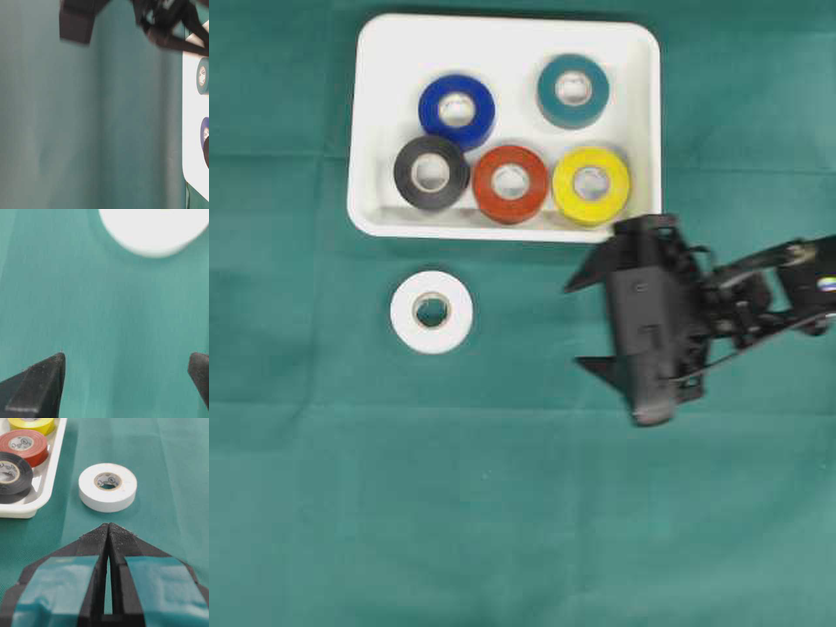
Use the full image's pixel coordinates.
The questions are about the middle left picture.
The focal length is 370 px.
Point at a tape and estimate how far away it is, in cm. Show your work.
Position in the image: (156, 228)
Opposite edges: (109, 233), (202, 233)
Size in the image = 202 - 109 = 93 px
Physical size ≈ 5.9 cm
Distance = focal length * physical size / size in the image = 370 * 5.9 / 93 = 23.5 cm
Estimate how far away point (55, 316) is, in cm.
23.5
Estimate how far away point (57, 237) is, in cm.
24.5
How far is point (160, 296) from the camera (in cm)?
24.8
